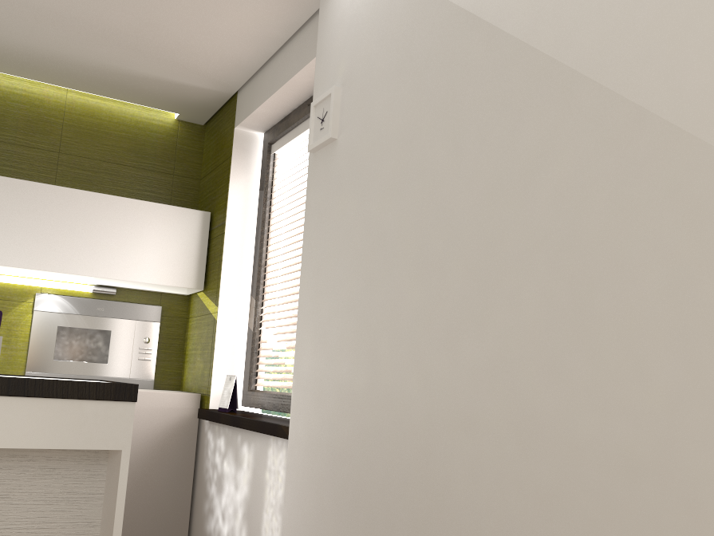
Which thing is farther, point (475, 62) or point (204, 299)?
point (204, 299)

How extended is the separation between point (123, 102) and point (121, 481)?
2.59 m

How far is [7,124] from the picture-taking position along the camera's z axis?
371 cm

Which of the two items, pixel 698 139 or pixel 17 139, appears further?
pixel 17 139

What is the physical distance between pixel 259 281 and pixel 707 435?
8.94 ft

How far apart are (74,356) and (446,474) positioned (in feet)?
8.96

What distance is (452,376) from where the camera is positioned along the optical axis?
1.61 meters

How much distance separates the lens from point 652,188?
3.95 ft

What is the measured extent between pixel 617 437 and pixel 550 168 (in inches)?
21.1

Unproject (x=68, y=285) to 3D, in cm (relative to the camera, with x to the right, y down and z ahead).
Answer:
(-154, 9, 373)

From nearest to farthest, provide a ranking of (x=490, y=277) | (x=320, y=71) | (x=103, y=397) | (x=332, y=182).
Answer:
(x=490, y=277) → (x=103, y=397) → (x=332, y=182) → (x=320, y=71)

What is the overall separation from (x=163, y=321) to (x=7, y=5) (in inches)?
70.5

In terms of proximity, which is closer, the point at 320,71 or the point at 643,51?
the point at 643,51

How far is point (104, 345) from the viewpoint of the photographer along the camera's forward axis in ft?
12.5

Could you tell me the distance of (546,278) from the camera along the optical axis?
139cm

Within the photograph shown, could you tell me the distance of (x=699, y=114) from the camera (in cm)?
114

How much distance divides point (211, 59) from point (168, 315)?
4.82 feet

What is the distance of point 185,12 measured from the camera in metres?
2.95

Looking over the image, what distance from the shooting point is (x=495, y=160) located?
1584mm

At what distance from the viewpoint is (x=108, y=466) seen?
223 centimetres

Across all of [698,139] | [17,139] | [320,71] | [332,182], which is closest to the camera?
[698,139]

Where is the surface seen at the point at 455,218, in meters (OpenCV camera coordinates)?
(0.23, -0.12, 1.68)

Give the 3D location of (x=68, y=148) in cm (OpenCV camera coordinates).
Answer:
(-158, -65, 385)
